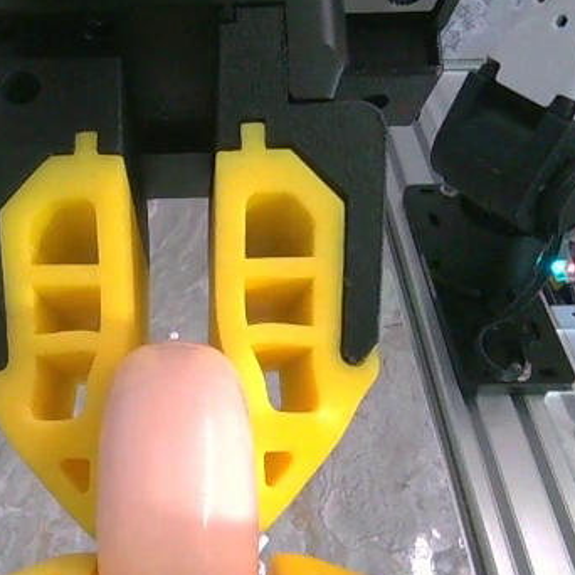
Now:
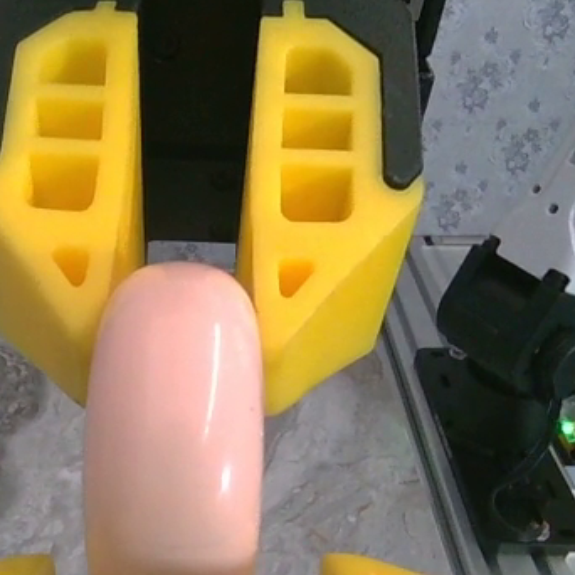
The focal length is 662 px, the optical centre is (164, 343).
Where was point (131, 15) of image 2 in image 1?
moved
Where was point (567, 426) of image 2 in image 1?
[557, 264]
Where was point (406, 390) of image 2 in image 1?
[393, 231]
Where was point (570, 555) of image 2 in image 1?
[549, 394]
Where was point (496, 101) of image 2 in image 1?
out of view
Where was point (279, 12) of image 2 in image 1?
moved
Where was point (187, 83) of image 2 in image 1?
moved
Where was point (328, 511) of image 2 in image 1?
hidden
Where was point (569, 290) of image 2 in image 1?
out of view
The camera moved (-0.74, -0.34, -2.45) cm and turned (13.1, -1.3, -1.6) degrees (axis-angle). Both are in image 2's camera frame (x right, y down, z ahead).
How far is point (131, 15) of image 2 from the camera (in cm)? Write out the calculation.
Same point in image 1: it moved, so can't triangulate
Depth by eye ≈ 10.0 cm
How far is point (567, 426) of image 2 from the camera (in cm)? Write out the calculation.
Same point in image 1: (557, 264)
Lens distortion: small
With the camera's turn undone = (557, 264) rotated by (-13.1, 1.3, 1.6) degrees = (578, 427)
Parallax in x = 578 − 567 = 11 px
Pixels from centre = 578 − 164 = 414 px
Depth = (focal length × move right − pixels from centre × move ahead) / parallax = (662 × (-0.74) − 414 × (-2.45)) / 11 = (-489.88 − (-1014.3)) / 11 = 524.42 / 11 = 47.7 cm
